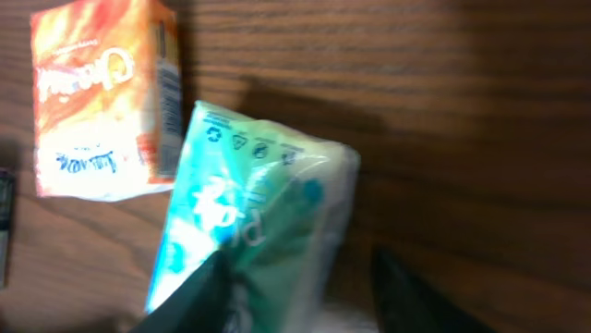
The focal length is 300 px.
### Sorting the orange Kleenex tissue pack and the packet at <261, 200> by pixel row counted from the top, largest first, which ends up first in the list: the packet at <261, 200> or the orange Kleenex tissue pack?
the packet

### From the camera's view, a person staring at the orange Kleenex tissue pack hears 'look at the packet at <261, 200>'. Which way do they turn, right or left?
right

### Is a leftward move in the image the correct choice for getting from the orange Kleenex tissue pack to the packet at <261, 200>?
no

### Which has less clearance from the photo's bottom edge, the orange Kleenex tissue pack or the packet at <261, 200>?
the packet

